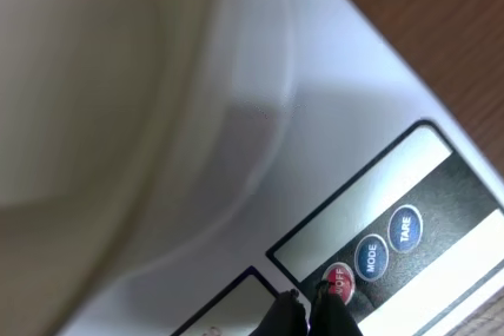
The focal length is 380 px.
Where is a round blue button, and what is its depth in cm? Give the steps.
Pixel: (405, 223)
Endpoints: (405, 205), (405, 251)
Span in the image = 251 - 205 = 46 px
Physical span ≈ 1.5 cm
Distance = focal length × physical span / span in the image = 380 × 1.5 / 46 = 12.4 cm
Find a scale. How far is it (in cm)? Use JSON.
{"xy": [382, 211], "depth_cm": 12.3}
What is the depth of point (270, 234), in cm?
12.3
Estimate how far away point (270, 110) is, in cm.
12.1
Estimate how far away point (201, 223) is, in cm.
12.3
